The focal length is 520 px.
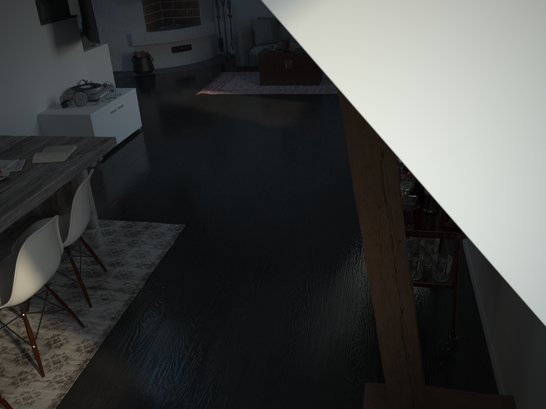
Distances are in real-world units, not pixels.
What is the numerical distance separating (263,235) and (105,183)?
1883 mm

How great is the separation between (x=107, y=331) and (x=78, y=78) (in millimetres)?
3995

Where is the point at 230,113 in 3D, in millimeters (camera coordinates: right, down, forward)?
(-558, -1188, 6753)

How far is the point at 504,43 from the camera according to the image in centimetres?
73

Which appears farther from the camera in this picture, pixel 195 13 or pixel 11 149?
pixel 195 13

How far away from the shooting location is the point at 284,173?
4.88m

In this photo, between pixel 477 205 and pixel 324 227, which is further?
pixel 324 227

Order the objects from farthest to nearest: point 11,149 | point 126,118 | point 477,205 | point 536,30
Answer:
point 126,118, point 11,149, point 477,205, point 536,30

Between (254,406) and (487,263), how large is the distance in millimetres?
1450

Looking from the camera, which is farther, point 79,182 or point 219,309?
point 79,182

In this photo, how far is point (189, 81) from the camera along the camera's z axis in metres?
8.51

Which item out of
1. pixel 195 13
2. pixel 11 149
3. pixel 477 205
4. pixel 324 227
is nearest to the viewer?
pixel 477 205

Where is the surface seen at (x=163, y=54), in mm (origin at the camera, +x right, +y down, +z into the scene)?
(-2022, -2777, 9583)

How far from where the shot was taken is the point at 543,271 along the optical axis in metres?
0.88

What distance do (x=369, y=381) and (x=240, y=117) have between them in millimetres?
4568

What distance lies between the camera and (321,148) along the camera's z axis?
543 cm

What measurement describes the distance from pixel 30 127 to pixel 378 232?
4.51 metres

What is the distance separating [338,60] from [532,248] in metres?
0.44

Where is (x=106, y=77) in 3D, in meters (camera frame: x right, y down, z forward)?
(-2.14, -1.64, 6.65)

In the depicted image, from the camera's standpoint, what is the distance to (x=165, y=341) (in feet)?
9.42

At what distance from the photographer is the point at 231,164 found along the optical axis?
5145mm

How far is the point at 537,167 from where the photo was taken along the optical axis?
0.80 metres

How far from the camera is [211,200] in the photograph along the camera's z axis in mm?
4438
